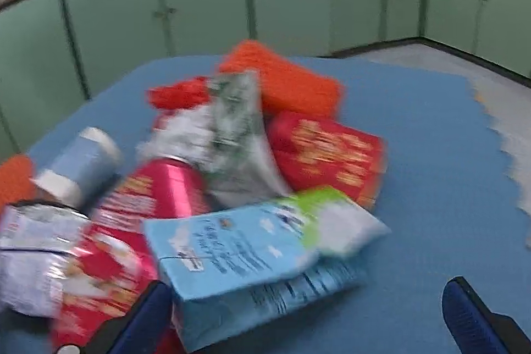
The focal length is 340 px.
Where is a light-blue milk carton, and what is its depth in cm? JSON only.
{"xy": [252, 253], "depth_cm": 13.8}
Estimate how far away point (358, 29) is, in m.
1.916
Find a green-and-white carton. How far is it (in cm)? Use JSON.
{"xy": [236, 140], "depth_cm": 22.5}
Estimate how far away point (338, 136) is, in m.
0.257
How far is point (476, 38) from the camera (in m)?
1.881
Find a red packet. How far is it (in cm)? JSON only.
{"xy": [329, 154], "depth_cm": 23.7}
